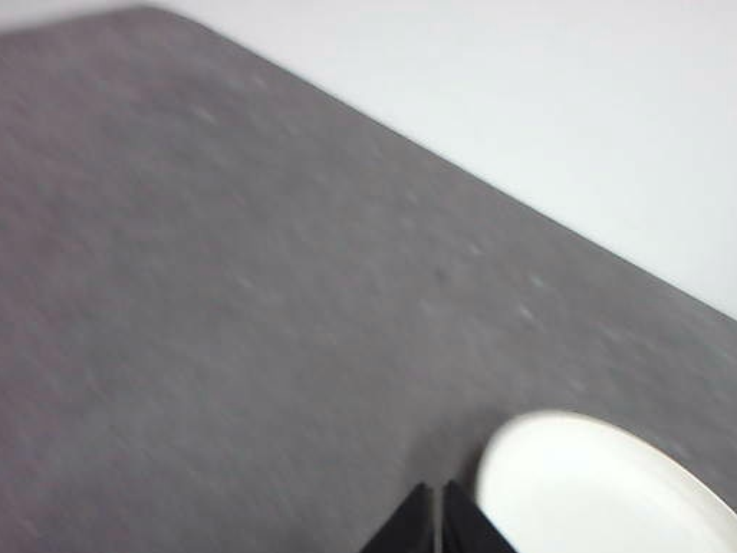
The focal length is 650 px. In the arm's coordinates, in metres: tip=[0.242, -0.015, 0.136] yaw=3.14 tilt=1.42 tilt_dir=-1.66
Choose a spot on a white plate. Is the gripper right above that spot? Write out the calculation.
White plate: at (615, 524)
Spot straight below the gripper: below the picture
Error right in the picture ≈ 0.171 m
Error up in the picture ≈ 0.167 m
Picture right, in the arm's axes = (cos(yaw), sin(yaw)) = (cos(3.14), sin(3.14)) = (-1.000, 0.002)
Picture up, in the arm's axes = (-sin(yaw), cos(yaw)) = (-0.002, -1.000)
Move = error right * picture right + error up * picture up = 0.171 * (-1.000, 0.002) + 0.167 * (-0.002, -1.000) = (-0.171, -0.167) m
New position = tip + move = (0.242, -0.015) + (-0.171, -0.167) = (0.071, -0.182) m
Length of the move = sqrt((-0.171)^2 + (-0.167)^2) = 0.239 m
Lined up (within 0.02 m)? 0.239 >= 0.02, so no
